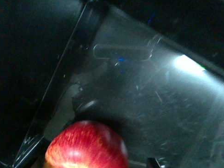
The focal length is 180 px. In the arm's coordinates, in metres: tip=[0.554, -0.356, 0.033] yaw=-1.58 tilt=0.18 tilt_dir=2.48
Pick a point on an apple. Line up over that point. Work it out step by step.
Apple: pixel (86, 164)
Spot straight below the gripper: (93, 167)
Offset right in the image ≈ 0.002 m
Offset up in the image ≈ 0.023 m
Image right, in the arm's axes = (cos(yaw), sin(yaw)) = (cos(-1.58), sin(-1.58)) = (-0.009, -1.000)
Image up, in the arm's axes = (-sin(yaw), cos(yaw)) = (1.000, -0.009)
Move = offset right × image right + offset up × image up = 0.002 × (-0.009, -1.000) + 0.023 × (1.000, -0.009) = (0.023, -0.002) m
New position = tip + move = (0.554, -0.356) + (0.023, -0.002) = (0.577, -0.358) m
Distance to move = √(0.023² + (-0.002)²) = 0.023 m
Lined up to begin with (within 0.02 m)? 0.023 ≥ 0.02, so no
